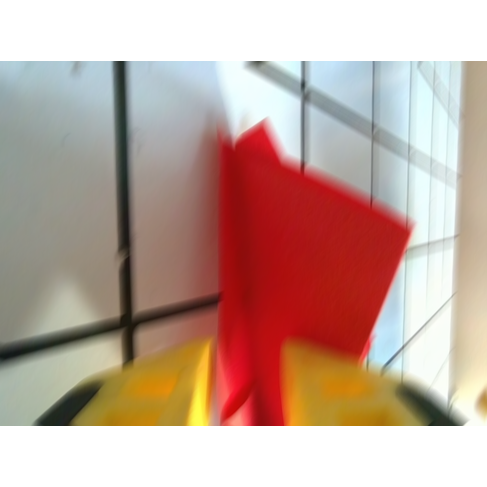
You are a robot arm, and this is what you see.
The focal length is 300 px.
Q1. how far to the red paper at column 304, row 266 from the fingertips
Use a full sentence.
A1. The distance separating the red paper at column 304, row 266 from the fingertips is 3.3 cm.

